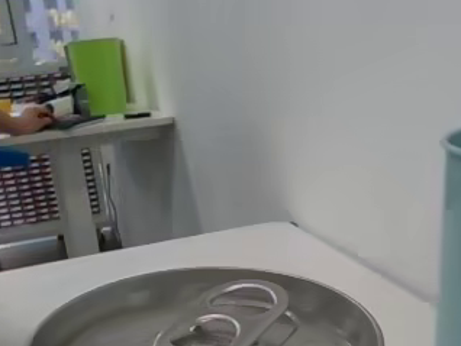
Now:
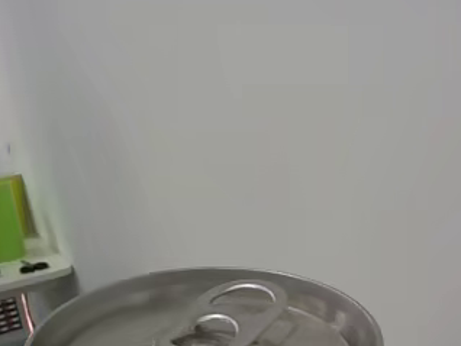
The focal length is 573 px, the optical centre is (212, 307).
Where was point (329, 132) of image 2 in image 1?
out of view
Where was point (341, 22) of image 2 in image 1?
out of view
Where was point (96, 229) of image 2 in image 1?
[211, 58]
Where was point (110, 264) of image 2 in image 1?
[222, 90]
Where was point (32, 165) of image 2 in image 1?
[140, 20]
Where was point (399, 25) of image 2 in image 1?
out of view
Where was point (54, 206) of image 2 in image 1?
[161, 55]
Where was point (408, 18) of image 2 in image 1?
out of view
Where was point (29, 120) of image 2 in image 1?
out of view
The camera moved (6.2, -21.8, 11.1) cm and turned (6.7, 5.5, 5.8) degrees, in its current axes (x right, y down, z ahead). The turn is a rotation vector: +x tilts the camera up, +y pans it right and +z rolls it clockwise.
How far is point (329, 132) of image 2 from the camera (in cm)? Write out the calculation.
Same point in image 1: out of view, so can't triangulate
Depth by eye ≈ 38.5 cm
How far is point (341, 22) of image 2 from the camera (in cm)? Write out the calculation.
Same point in image 1: out of view, so can't triangulate
Depth by eye ≈ 34.6 cm
